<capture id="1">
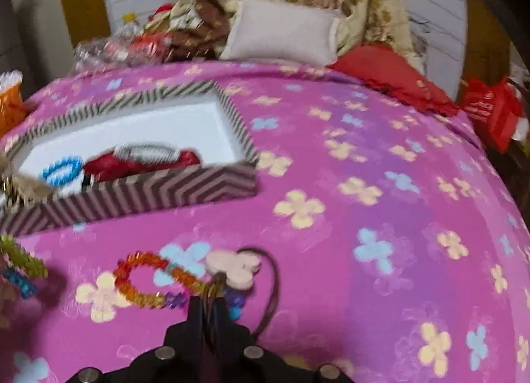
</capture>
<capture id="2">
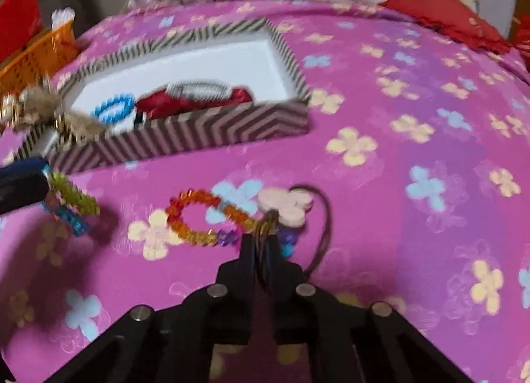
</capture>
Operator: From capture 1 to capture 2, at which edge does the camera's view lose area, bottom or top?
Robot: Top
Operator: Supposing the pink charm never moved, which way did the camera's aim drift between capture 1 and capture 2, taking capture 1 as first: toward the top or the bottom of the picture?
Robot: The bottom
